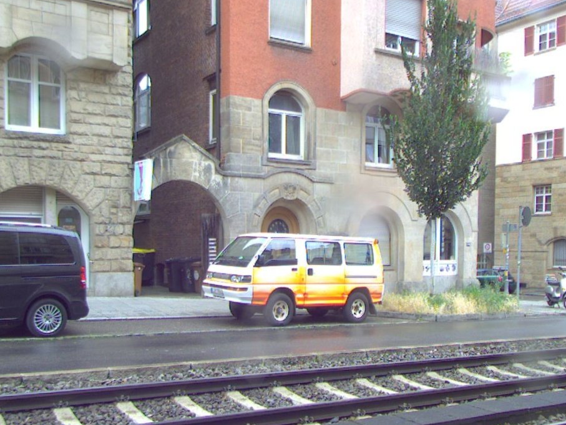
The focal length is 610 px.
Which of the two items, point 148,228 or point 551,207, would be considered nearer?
point 148,228

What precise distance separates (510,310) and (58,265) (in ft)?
41.0

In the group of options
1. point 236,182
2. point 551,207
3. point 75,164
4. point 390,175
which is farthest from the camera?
point 551,207

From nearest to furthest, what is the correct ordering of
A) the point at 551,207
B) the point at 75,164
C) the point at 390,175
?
the point at 75,164 → the point at 390,175 → the point at 551,207

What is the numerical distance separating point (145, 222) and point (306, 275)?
36.1 ft

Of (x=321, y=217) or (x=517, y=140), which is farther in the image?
(x=517, y=140)

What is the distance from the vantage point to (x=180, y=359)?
7659mm

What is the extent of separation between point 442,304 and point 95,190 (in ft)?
31.2

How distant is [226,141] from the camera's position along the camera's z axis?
17951 mm

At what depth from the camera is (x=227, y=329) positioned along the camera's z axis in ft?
39.5

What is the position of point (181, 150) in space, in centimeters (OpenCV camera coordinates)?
(-284, -163, 1709)

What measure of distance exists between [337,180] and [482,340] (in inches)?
394

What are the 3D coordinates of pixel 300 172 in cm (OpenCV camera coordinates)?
(51, -119, 1937)

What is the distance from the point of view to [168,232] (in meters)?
21.3

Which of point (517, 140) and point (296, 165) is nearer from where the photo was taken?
point (296, 165)

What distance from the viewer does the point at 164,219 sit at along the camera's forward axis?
849 inches

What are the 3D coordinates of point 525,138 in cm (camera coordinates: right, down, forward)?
(1537, -446, 4083)

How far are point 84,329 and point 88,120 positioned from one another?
652cm

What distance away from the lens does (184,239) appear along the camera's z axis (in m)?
20.2

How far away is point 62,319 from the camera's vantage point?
1212 centimetres

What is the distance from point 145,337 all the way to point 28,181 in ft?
22.4

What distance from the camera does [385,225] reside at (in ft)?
72.1

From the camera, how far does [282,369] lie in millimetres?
7545
